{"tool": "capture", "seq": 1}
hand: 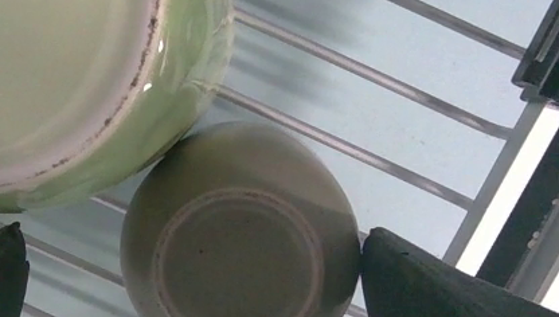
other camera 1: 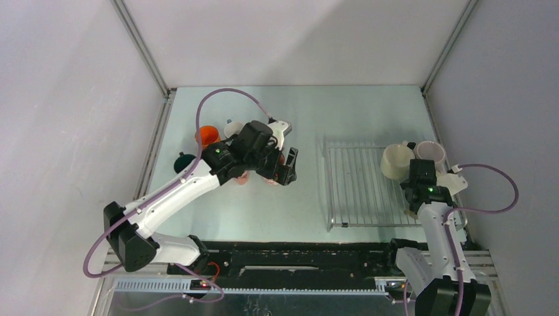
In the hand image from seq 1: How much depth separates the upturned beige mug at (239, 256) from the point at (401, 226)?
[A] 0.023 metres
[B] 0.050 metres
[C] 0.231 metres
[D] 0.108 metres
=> [D] 0.108 metres
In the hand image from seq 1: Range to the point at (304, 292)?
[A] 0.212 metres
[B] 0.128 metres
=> [B] 0.128 metres
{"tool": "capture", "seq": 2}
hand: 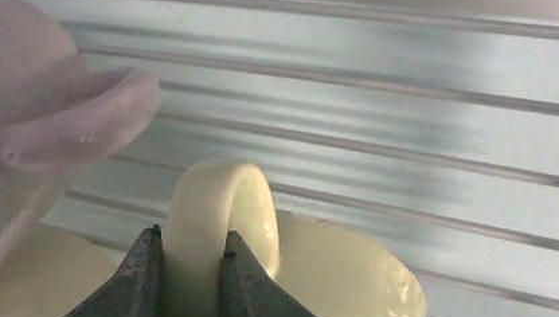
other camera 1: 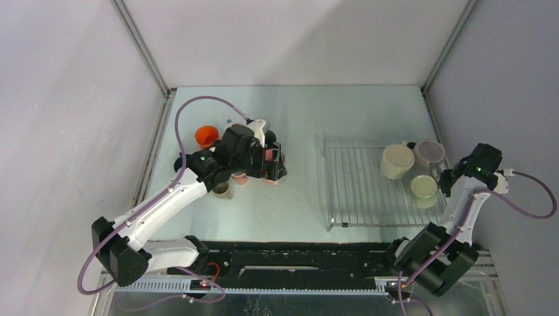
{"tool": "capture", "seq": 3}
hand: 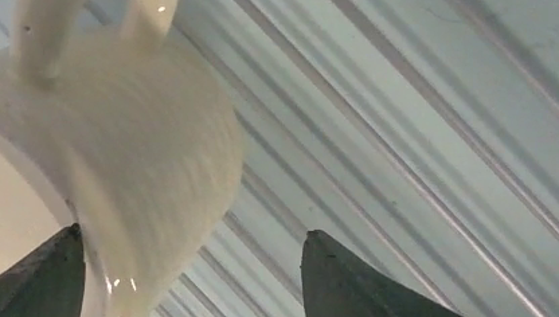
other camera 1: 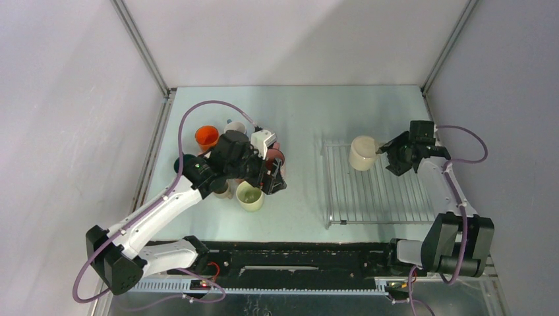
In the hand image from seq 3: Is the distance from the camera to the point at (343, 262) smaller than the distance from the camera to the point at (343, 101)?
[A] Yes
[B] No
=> [A] Yes
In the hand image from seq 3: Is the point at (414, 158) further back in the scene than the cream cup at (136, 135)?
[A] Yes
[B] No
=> [A] Yes
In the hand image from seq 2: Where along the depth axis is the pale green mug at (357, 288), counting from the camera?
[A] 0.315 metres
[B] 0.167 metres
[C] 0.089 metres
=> [B] 0.167 metres
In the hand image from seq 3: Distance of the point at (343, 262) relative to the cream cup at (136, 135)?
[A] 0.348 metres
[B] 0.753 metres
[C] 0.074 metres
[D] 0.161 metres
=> [C] 0.074 metres
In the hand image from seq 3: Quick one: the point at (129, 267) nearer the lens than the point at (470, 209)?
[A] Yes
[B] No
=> [A] Yes
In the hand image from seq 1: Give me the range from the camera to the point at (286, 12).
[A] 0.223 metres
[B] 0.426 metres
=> [A] 0.223 metres
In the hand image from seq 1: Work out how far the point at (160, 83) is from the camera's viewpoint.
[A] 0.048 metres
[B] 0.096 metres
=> [B] 0.096 metres
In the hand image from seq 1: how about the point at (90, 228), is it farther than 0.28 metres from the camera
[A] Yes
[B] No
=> [B] No
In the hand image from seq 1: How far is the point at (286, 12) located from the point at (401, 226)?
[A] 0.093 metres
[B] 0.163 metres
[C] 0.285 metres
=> [A] 0.093 metres
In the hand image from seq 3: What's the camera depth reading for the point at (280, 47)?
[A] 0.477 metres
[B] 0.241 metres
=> [B] 0.241 metres
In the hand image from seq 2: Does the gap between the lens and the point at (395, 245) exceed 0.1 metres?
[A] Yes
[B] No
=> [A] Yes
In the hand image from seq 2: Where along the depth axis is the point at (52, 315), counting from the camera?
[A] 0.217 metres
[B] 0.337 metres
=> [A] 0.217 metres
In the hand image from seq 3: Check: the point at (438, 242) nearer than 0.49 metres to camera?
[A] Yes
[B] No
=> [A] Yes
